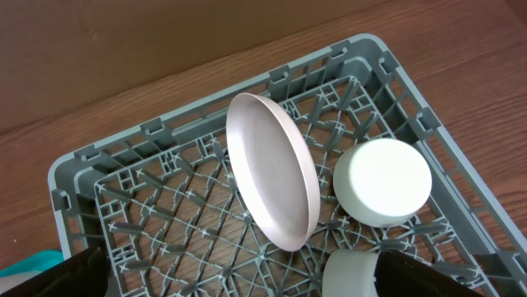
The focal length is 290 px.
Query: Ignoring left-right and up-down, how far ahead of the fingers along the approach axis is the pink plate at (275, 173) (cm)?
Result: 25.9
Query: side-to-side offset of the pink plate at (275, 173) from fingertips
[cm] Positive means right.
Result: 4.3
